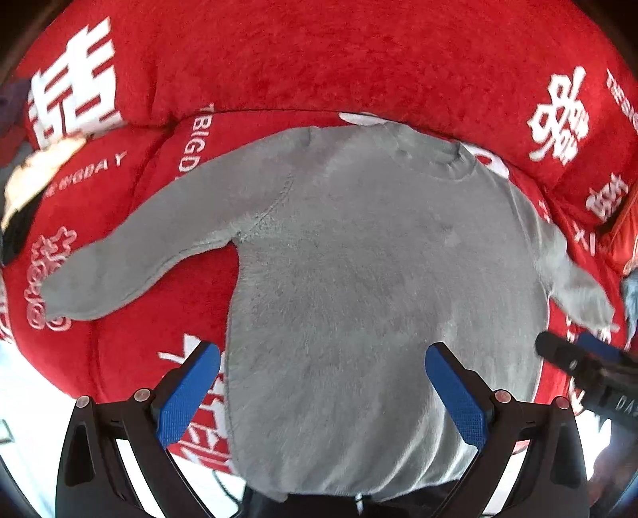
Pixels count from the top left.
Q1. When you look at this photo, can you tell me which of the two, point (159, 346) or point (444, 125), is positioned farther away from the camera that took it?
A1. point (444, 125)

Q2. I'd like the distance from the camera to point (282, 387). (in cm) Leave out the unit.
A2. 20.5

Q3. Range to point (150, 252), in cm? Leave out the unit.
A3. 23.2

